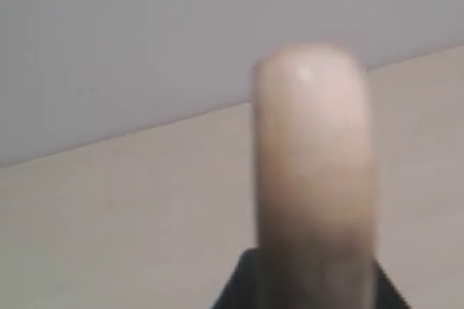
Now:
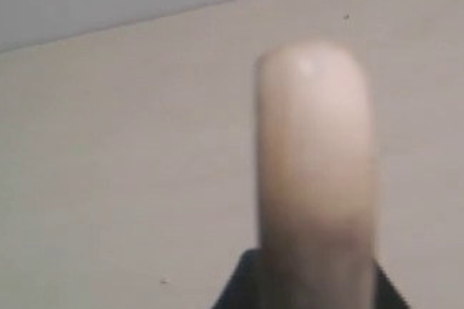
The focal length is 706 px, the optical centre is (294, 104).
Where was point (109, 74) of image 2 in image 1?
[88, 195]
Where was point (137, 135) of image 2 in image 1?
[116, 269]
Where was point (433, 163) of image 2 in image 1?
[457, 296]
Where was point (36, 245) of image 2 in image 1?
out of view
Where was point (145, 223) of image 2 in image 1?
out of view
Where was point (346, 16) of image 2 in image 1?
hidden
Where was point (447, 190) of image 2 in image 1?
out of view
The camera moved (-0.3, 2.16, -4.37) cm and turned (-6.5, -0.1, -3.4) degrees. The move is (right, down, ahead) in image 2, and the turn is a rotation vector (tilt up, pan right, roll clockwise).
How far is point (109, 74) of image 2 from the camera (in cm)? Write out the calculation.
In image 1: (88, 195)
Lens distortion: small
Corrected for the turn = (88, 195) rotated by (6.5, 0.1, 3.4) degrees = (88, 102)
Parallax in y = 102 - 74 = 28 px
Pixels from centre = 102 - 104 = -2 px
Depth = (focal length * move down - pixels from centre * move ahead) / parallax = (706 * 2.16 - (-2) * (-4.37)) / 28 = (1524.96 - 8.74) / 28 = 1516.22 / 28 = 54.2 cm
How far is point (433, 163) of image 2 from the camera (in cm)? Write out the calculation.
In image 1: (457, 296)
Lens distortion: small
Corrected for the turn = (457, 296) rotated by (6.5, 0.1, 3.4) degrees = (445, 221)
Parallax in y = 221 - 163 = 58 px
Pixels from centre = 221 - 104 = 117 px
Depth = (focal length * move down - pixels from centre * move ahead) / parallax = (706 * 2.16 - 117 * (-4.37)) / 58 = (1524.96 - (-511.29)) / 58 = 2036.25 / 58 = 35.1 cm
